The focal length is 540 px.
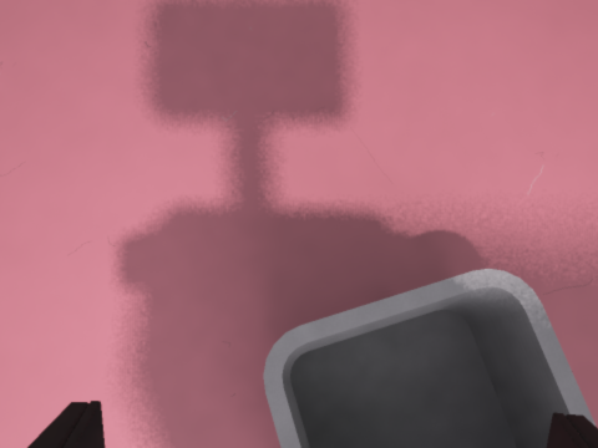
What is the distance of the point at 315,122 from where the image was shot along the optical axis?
1.016 feet

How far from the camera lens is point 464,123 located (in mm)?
307

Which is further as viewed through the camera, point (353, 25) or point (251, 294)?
point (353, 25)

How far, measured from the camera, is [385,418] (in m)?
0.263

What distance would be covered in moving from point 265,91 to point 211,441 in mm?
193

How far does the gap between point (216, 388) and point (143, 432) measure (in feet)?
0.135

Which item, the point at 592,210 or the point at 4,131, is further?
the point at 4,131

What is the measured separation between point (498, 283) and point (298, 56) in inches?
7.26

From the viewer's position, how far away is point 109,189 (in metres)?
0.302

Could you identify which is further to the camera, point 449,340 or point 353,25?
point 353,25

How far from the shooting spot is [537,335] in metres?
0.200

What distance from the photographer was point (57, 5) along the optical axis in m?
0.336

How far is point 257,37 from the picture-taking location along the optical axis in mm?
326

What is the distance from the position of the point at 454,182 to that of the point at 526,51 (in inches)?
3.68

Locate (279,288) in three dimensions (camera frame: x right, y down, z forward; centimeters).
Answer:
(-1.0, 3.4, 28.4)

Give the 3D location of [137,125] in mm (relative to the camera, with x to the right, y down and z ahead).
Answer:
(-94, -58, 312)

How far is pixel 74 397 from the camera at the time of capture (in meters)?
0.272
